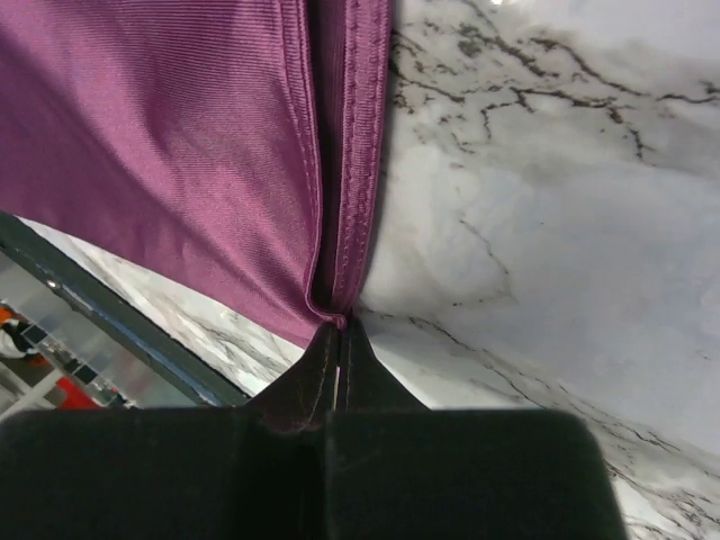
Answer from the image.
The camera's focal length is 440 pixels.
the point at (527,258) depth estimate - 9.1 centimeters
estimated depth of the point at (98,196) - 19.9 centimeters
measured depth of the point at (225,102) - 10.9 centimeters
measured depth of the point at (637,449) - 11.4 centimeters
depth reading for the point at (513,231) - 8.8 centimeters
